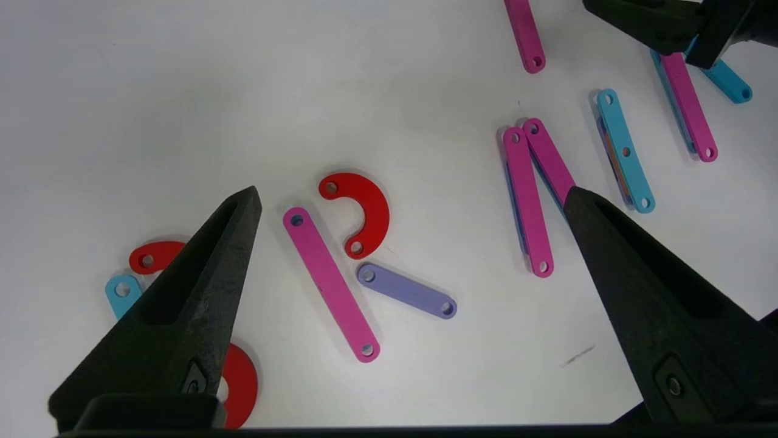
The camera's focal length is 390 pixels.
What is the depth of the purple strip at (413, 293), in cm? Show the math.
Real size ≈ 9.0 cm
Edge pixels: (357, 269), (456, 311)
Size in the image = √((456 - 357)² + (311 - 269)²) = 108 px
Depth = focal length × real size / size in the image = 390 × 9.0 / 108 = 32.5 cm
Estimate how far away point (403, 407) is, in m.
0.32
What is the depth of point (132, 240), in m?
0.27
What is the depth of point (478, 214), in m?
0.33
